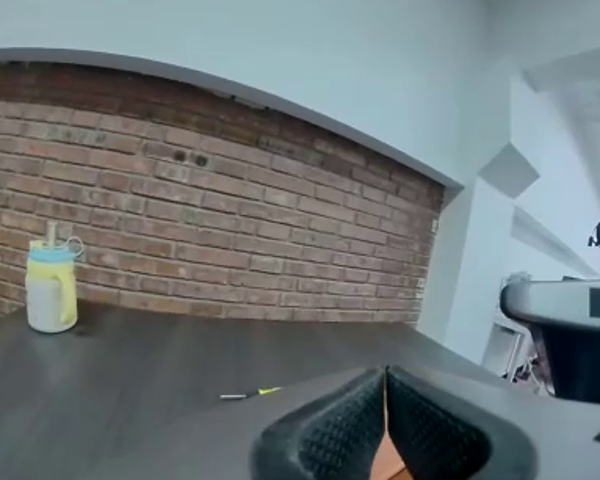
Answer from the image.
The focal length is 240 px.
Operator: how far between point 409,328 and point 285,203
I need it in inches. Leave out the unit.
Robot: 25
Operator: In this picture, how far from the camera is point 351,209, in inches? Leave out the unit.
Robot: 36
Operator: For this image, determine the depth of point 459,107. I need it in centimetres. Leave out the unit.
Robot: 89
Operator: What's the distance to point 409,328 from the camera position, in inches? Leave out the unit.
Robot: 30
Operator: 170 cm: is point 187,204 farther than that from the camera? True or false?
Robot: false
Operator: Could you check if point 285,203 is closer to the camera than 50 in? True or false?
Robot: true
